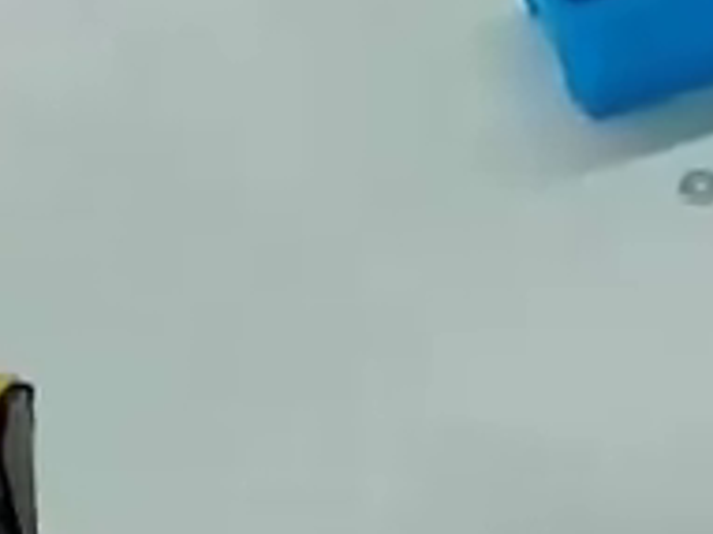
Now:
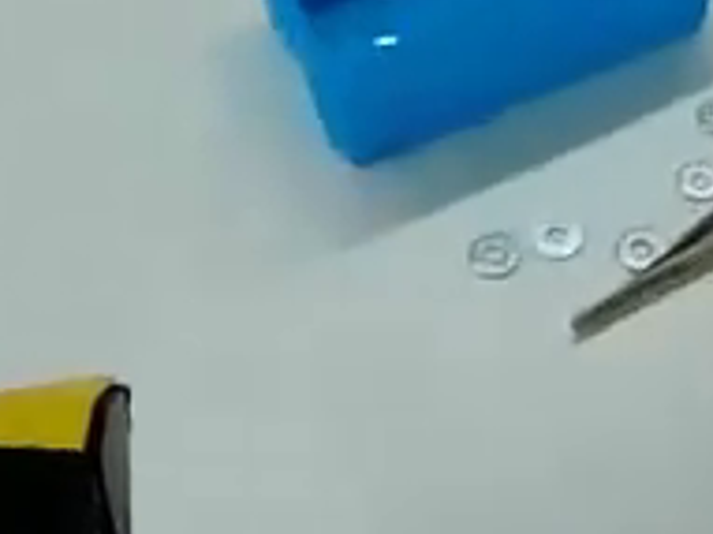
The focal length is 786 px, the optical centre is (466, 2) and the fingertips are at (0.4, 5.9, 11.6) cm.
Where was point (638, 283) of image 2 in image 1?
out of view
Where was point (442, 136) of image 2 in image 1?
[666, 97]
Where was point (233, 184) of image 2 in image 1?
[487, 132]
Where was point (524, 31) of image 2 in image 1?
out of view
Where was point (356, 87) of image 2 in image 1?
[600, 59]
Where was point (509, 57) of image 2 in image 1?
out of view
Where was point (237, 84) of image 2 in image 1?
[495, 62]
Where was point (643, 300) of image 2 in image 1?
out of view
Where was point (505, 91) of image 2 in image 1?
out of view
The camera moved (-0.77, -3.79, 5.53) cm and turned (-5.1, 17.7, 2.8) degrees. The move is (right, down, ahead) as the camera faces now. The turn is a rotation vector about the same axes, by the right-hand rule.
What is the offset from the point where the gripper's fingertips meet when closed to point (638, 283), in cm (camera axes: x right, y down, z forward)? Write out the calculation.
Same point in image 1: out of view, so can't triangulate
Depth: about 22.2 cm
Right of the camera: about 5.2 cm
Down from the camera: about 8.4 cm
From the fingertips = (right, down, depth) - fingertips = (5.2, 8.4, 22.2) - (0.4, 5.9, 11.6) = (4.8, 2.5, 10.6) cm
Is that point where the fingertips would close? no
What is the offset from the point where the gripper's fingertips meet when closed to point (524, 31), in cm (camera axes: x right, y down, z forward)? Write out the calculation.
Same point in image 1: out of view, so can't triangulate
Depth: about 26.6 cm
Right of the camera = (x - centre x) * depth / focal length = (524 - 466) * 26.6 / 786 = 2.0 cm
Down from the camera = (y - centre y) * depth / focal length = (31 - 2) * 26.6 / 786 = 1.0 cm
From the fingertips = (right, down, depth) - fingertips = (2.0, 1.0, 26.6) - (0.4, 5.9, 11.6) = (1.6, -4.9, 15.0) cm
Is that point where the fingertips would close? no
